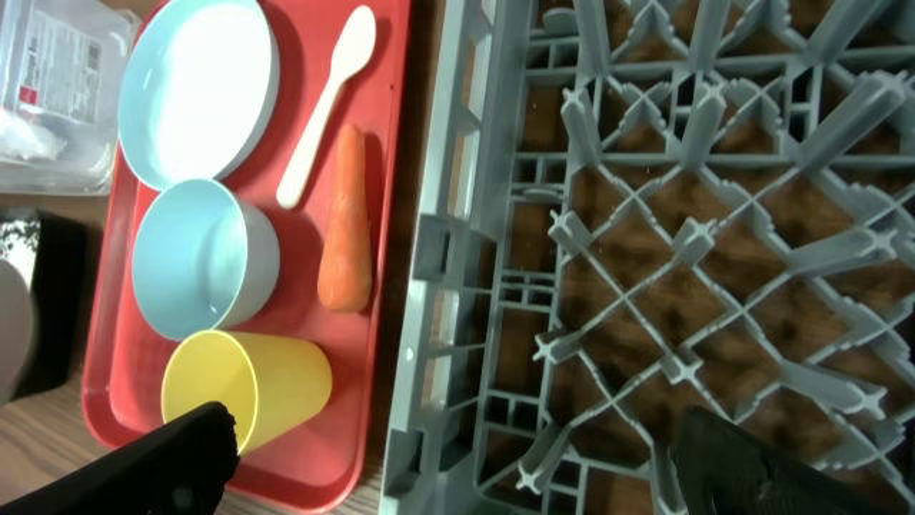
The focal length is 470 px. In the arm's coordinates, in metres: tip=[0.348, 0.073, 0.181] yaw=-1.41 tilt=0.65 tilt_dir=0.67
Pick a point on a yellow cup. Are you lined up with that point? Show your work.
Yellow cup: pixel (259, 372)
Spot straight below the gripper: (565, 356)
Offset right in the picture ≈ -0.156 m
Offset up in the picture ≈ -0.009 m
Picture right, in the arm's axes = (cos(yaw), sin(yaw)) = (cos(-1.41), sin(-1.41)) = (0.160, -0.987)
Picture up, in the arm's axes = (-sin(yaw), cos(yaw)) = (0.987, 0.160)
Move = offset right * picture right + offset up * picture up = -0.156 * (0.160, -0.987) + (-0.009) * (0.987, 0.160) = (-0.034, 0.153) m
Goal = tip + move = (0.348, 0.073) + (-0.034, 0.153) = (0.314, 0.226) m
Length of the move = sqrt((-0.034)^2 + 0.153^2) = 0.157 m
Lined up (within 0.02 m)? 0.157 >= 0.02, so no
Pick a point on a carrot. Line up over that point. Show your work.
Carrot: pixel (345, 273)
Spot straight below the gripper: (565, 356)
Offset right in the picture ≈ -0.133 m
Offset up in the picture ≈ 0.049 m
Picture right, in the arm's axes = (cos(yaw), sin(yaw)) = (cos(-1.41), sin(-1.41)) = (0.160, -0.987)
Picture up, in the arm's axes = (-sin(yaw), cos(yaw)) = (0.987, 0.160)
Move = offset right * picture right + offset up * picture up = -0.133 * (0.160, -0.987) + 0.049 * (0.987, 0.160) = (0.027, 0.139) m
Goal = tip + move = (0.348, 0.073) + (0.027, 0.139) = (0.375, 0.212) m
Length of the move = sqrt(0.027^2 + 0.139^2) = 0.142 m
Lined up already (within 0.02 m)? 0.142 >= 0.02, so no
